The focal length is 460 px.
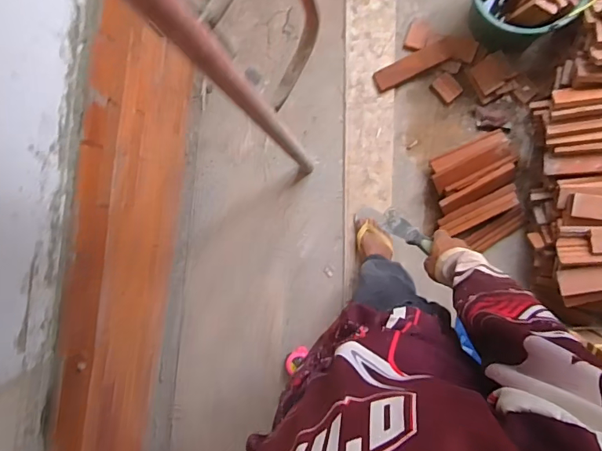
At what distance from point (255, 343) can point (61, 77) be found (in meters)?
0.950

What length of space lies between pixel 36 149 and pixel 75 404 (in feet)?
1.877

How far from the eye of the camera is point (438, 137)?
56.83 inches

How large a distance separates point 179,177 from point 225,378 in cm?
66.8

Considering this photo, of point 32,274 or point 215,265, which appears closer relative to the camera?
point 32,274

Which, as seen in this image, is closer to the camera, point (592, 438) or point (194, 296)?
point (592, 438)

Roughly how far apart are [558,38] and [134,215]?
1295 millimetres

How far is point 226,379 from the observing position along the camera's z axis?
4.921 ft

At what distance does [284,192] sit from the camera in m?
1.511

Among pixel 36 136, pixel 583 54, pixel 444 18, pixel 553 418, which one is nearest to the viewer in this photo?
pixel 553 418

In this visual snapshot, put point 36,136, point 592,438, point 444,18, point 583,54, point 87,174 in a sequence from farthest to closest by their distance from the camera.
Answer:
point 444,18, point 583,54, point 87,174, point 36,136, point 592,438

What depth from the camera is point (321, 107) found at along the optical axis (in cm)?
152.1

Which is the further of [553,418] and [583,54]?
[583,54]

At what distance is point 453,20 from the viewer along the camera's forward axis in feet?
4.508

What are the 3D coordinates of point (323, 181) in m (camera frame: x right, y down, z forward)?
(0.072, -0.140, 1.480)

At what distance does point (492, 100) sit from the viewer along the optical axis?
140.8cm

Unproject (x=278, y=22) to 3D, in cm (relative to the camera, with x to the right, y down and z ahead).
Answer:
(-6.9, -64.2, 147.6)

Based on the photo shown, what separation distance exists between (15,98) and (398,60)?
41.24 inches

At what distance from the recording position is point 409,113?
1436 millimetres

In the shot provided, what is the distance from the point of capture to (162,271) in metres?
1.440

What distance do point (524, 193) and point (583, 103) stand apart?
1.055 ft

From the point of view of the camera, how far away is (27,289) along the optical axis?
2.926 ft

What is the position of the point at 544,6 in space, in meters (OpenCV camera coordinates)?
(0.624, -0.560, 1.195)
